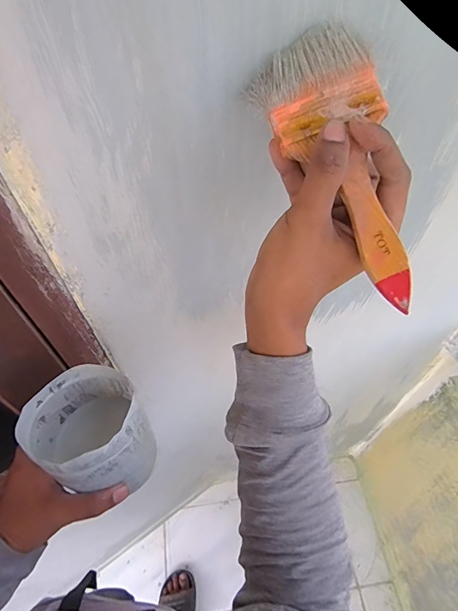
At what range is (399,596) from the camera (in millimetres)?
1102

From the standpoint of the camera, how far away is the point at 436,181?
0.371m

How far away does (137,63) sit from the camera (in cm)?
24.2

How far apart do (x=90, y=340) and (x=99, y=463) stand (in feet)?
0.554

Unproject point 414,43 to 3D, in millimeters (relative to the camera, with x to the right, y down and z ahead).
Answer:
(133, -188, 267)

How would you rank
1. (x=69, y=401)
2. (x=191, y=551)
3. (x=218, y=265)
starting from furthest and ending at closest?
(x=191, y=551) > (x=218, y=265) > (x=69, y=401)

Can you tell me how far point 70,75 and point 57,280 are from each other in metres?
0.170

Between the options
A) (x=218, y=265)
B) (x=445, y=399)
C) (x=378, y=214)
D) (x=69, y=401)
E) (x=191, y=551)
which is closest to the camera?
(x=378, y=214)

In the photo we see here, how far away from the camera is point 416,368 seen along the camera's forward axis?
31.50 inches

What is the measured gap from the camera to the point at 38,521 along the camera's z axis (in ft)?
1.019

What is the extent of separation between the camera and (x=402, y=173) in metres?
0.220

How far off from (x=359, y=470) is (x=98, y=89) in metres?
1.418

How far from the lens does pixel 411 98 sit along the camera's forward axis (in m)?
0.299

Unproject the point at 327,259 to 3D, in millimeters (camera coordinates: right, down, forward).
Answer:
(61, -28, 229)

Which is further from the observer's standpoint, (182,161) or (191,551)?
(191,551)

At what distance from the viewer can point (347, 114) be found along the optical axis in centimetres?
23.0

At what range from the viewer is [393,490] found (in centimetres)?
111.7

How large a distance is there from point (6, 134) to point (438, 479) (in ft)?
3.383

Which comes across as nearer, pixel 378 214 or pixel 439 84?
pixel 378 214

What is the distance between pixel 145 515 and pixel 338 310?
1.087 meters

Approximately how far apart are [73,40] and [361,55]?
174 millimetres

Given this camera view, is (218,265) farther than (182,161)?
Yes

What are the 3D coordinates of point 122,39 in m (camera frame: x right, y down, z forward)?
(-0.066, -0.164, 0.230)
